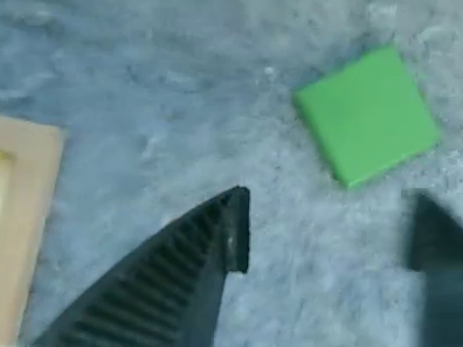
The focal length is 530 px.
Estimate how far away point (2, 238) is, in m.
0.158
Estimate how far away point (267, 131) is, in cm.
17.2
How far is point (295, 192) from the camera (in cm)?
17.2
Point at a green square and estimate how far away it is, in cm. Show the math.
Position in the image: (367, 117)
Edges: (317, 144), (419, 89)
Size in pixels = √((419 − 317)² + (144 − 89)²) = 116 px
True size ≈ 3.8 cm
Depth = focal length × true size / size in pixels = 530 × 3.8 / 116 = 17.4 cm
